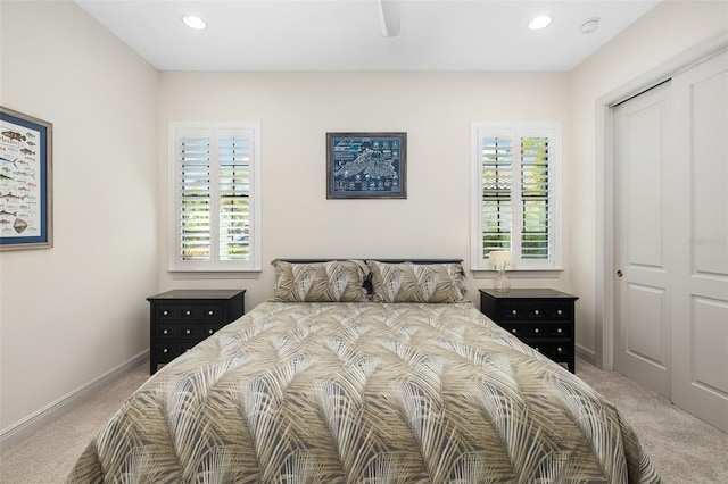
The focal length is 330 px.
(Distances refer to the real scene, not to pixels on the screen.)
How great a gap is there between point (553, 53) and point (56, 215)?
4.37 m

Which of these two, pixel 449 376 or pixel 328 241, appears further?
pixel 328 241

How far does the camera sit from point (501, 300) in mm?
3041

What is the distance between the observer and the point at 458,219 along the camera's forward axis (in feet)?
11.4

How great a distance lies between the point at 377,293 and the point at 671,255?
228 cm

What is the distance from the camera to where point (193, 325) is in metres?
2.99

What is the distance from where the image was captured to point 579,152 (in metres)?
3.36

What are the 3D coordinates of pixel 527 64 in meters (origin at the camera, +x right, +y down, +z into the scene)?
(1.65, -1.79, 3.32)

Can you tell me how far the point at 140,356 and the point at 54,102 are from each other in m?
2.28

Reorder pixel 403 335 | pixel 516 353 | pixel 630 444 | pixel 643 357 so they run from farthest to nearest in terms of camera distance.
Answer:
pixel 643 357 → pixel 403 335 → pixel 516 353 → pixel 630 444

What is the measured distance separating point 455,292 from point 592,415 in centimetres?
170

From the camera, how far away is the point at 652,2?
96.8 inches

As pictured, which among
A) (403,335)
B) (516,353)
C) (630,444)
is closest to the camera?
(630,444)

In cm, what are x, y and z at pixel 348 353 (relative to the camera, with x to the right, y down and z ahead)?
(-8, 57, 169)

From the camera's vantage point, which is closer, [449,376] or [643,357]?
[449,376]

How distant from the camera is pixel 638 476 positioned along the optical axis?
1.23 m

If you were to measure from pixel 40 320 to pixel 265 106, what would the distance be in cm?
259

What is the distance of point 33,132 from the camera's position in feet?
7.06

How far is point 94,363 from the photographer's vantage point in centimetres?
266

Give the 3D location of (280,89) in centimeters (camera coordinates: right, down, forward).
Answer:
(-88, -161, 346)

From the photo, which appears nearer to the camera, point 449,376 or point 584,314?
point 449,376

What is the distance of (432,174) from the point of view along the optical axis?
11.4 ft

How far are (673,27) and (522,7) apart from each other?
105 cm
